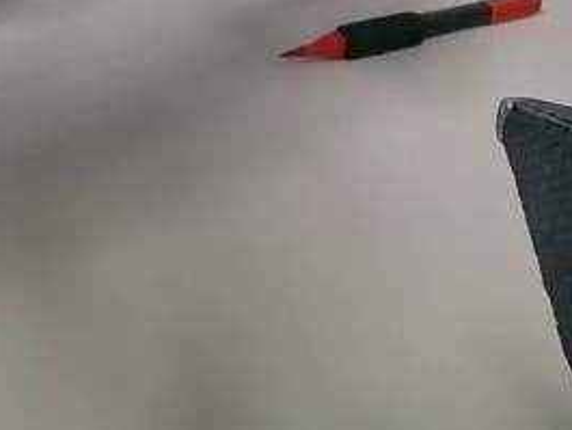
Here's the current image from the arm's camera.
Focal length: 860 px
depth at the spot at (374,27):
0.37 m
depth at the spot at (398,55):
0.37 m
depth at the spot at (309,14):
0.39 m
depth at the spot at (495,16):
0.40 m
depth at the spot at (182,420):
0.21 m
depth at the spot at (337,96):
0.34 m
